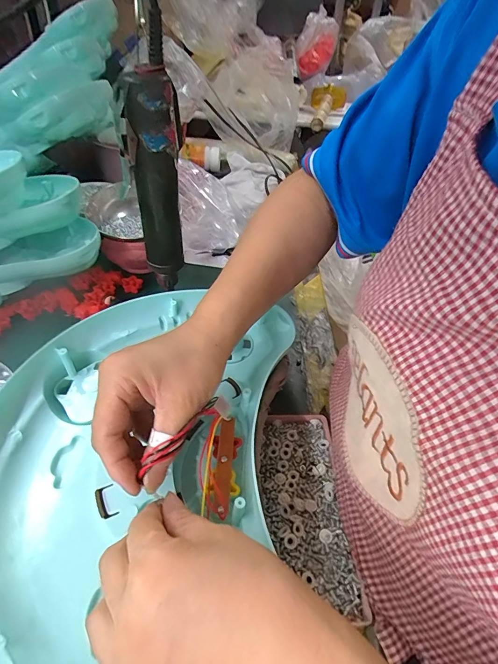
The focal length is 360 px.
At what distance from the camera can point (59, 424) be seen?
0.290m

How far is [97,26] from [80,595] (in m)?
0.735

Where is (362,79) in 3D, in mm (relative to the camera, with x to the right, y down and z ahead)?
(328, -729, 1040)

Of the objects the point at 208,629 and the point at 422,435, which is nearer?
the point at 208,629

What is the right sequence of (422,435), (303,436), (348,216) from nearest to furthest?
(422,435), (348,216), (303,436)

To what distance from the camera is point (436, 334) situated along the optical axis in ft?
0.580

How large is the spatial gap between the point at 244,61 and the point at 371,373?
0.889 m

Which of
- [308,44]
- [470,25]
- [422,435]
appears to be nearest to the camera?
[422,435]

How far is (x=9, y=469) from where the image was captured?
9.95 inches

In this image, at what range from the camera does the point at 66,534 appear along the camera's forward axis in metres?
0.232

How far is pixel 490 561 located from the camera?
13.9 cm

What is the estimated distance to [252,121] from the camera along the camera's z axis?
838mm

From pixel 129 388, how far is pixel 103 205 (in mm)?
366

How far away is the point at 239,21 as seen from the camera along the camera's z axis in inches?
35.99

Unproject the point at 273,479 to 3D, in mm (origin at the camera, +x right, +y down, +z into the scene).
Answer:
(22, 128, 312)

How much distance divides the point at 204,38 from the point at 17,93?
0.600 m

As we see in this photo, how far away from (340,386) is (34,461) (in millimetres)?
258

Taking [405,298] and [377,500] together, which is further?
[377,500]

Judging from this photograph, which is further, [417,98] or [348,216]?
[348,216]

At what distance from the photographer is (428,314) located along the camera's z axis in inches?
6.76

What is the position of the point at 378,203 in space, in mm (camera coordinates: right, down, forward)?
(103, -102, 287)

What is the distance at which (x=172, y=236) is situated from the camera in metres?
0.384

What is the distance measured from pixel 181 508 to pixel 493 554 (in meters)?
0.153
